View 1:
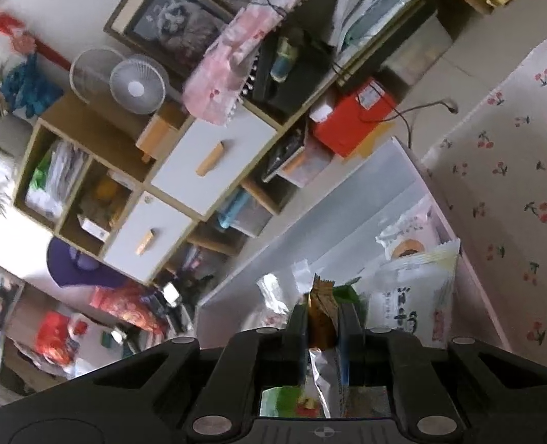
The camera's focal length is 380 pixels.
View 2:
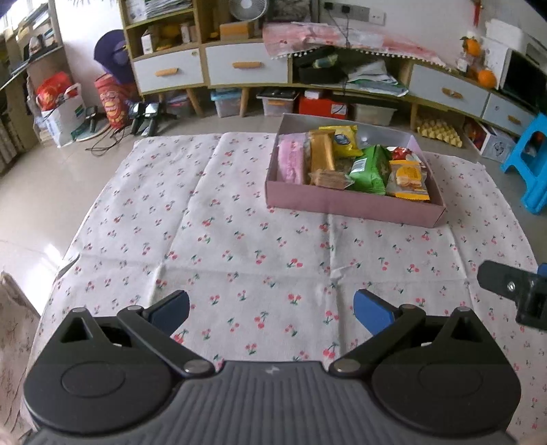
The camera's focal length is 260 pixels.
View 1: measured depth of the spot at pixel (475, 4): 80.4 cm
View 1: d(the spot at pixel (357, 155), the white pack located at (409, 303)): 87.7 cm
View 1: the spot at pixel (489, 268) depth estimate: 19.2 cm
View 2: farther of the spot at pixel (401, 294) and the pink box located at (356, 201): the pink box located at (356, 201)
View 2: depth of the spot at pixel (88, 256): 29.7 cm
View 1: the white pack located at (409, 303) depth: 17.2 cm
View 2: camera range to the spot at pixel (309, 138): 33.9 cm
